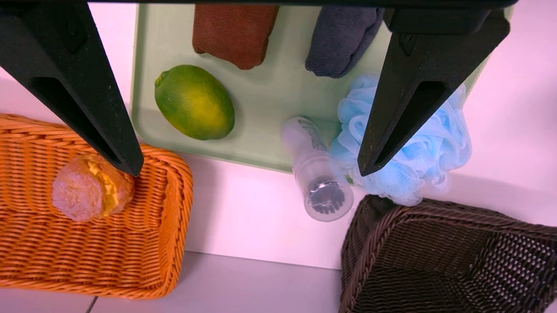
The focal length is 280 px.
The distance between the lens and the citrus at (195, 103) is 26.4cm.
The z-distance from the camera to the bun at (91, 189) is 28.3cm.
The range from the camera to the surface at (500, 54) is 33.2cm.
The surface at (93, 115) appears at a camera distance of 8.9cm.
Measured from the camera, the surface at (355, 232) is 38.2cm away.
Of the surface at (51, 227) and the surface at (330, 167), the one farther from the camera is the surface at (51, 227).
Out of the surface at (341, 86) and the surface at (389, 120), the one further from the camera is the surface at (341, 86).
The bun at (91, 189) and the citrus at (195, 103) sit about 14.0cm from each other.
